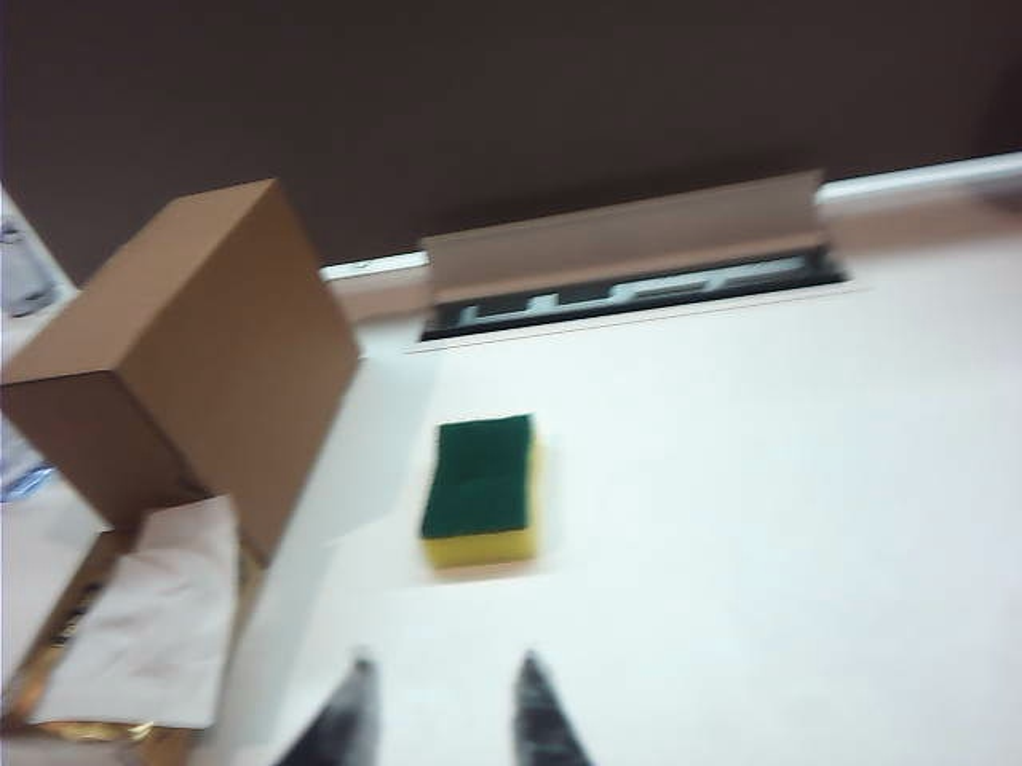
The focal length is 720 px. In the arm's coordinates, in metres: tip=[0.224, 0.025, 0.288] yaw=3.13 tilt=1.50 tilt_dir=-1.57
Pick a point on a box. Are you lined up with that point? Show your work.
Box: pixel (186, 382)
Spot straight below the gripper: below the image
Offset right in the image ≈ -0.225 m
Offset up in the image ≈ 0.287 m
Image right, in the arm's axes = (cos(yaw), sin(yaw)) = (cos(3.13), sin(3.13)) = (-1.000, 0.012)
Image up, in the arm's axes = (-sin(yaw), cos(yaw)) = (-0.012, -1.000)
Move = offset right × image right + offset up × image up = -0.225 × (-1.000, 0.012) + 0.287 × (-0.012, -1.000) = (0.222, -0.290) m
Goal = tip + move = (0.224, 0.025) + (0.222, -0.290) = (0.446, -0.265) m
Length of the move = √(0.222² + (-0.290)²) = 0.365 m
Lined up (within 0.02 m)? 0.365 ≥ 0.02, so no
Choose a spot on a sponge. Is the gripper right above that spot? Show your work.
Sponge: pixel (481, 509)
Spot straight below the gripper: below the image
Offset right in the image ≈ -0.072 m
Offset up in the image ≈ 0.258 m
Image right, in the arm's axes = (cos(yaw), sin(yaw)) = (cos(3.13), sin(3.13)) = (-1.000, 0.012)
Image up, in the arm's axes = (-sin(yaw), cos(yaw)) = (-0.012, -1.000)
Move = offset right × image right + offset up × image up = -0.072 × (-1.000, 0.012) + 0.258 × (-0.012, -1.000) = (0.069, -0.259) m
Goal = tip + move = (0.224, 0.025) + (0.069, -0.259) = (0.293, -0.234) m
Length of the move = √(0.069² + (-0.259)²) = 0.268 m
Lined up (within 0.02 m)? 0.268 ≥ 0.02, so no
